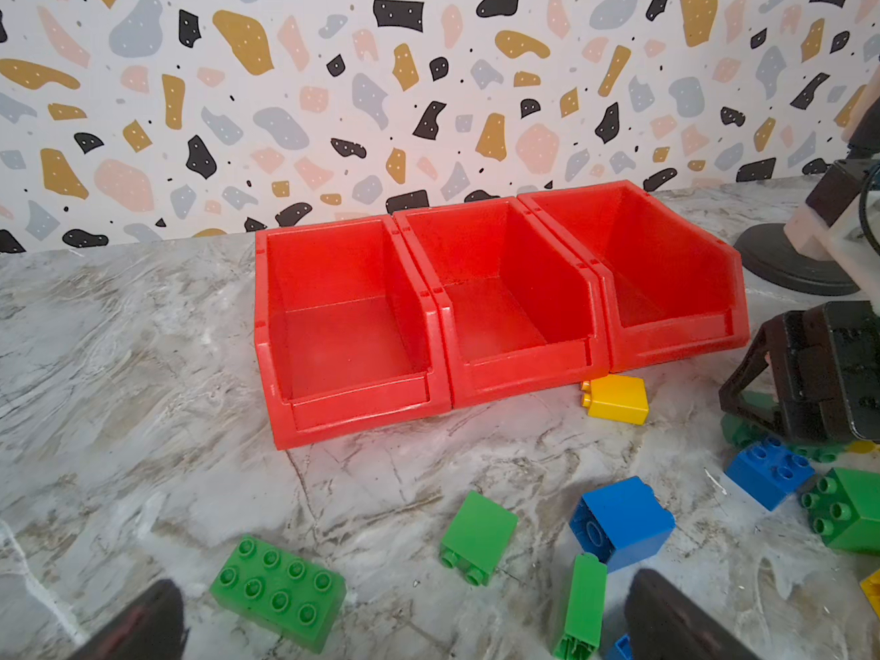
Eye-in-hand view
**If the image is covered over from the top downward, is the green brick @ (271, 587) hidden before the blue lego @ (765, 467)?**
No.

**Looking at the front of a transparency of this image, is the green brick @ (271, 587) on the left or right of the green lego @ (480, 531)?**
Left.

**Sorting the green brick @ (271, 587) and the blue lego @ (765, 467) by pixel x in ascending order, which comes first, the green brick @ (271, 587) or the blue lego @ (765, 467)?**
The green brick.

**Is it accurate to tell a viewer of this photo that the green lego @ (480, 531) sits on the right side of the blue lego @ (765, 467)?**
No.

